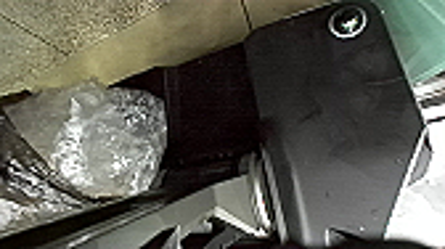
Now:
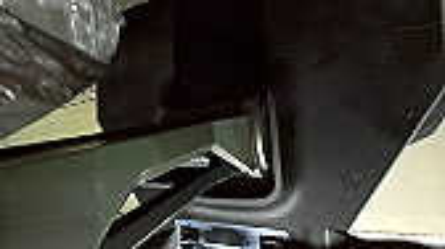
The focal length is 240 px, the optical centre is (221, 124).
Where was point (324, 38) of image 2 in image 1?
[306, 95]
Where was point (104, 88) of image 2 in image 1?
hidden
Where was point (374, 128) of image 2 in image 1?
[368, 175]
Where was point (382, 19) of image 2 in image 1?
[354, 77]
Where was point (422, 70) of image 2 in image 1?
[399, 118]
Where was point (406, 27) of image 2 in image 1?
[376, 82]
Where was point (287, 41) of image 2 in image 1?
[273, 100]
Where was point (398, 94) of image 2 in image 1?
[383, 141]
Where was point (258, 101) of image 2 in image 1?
[254, 157]
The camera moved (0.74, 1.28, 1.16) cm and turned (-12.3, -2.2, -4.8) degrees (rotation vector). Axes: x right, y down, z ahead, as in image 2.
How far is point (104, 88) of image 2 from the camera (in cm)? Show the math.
In image 1: hidden, so can't triangulate
Depth ≈ 54.5 cm
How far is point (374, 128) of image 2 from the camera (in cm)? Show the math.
In image 1: (368, 175)
Lens distortion: small
With the camera's turn undone = (368, 175) rotated by (12.3, 2.2, 4.8) degrees = (374, 136)
Parallax in y = 136 - 128 = 8 px, too small to triangulate
Depth ≈ 33.5 cm
